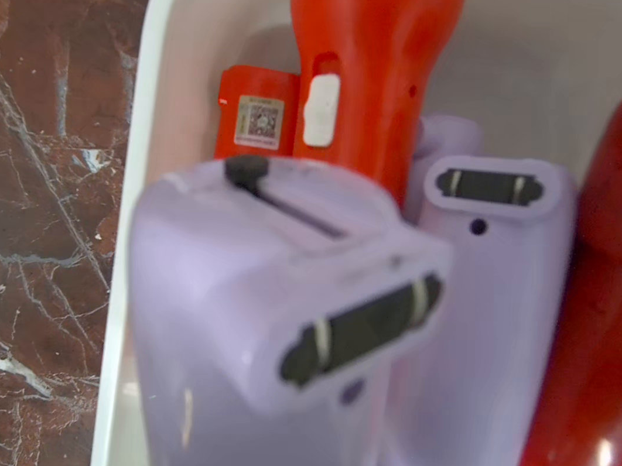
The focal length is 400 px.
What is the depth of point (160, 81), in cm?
10.4
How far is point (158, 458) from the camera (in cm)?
5.8
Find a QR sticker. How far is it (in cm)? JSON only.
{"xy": [259, 111], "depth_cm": 13.1}
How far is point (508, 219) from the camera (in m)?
0.09
